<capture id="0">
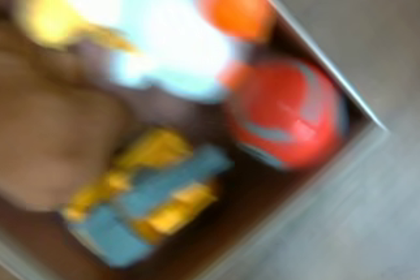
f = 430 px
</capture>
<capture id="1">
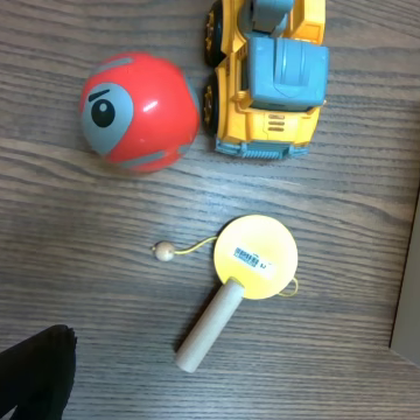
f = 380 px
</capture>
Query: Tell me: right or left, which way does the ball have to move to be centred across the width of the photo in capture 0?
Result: Left
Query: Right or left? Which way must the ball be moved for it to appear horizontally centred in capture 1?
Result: Right
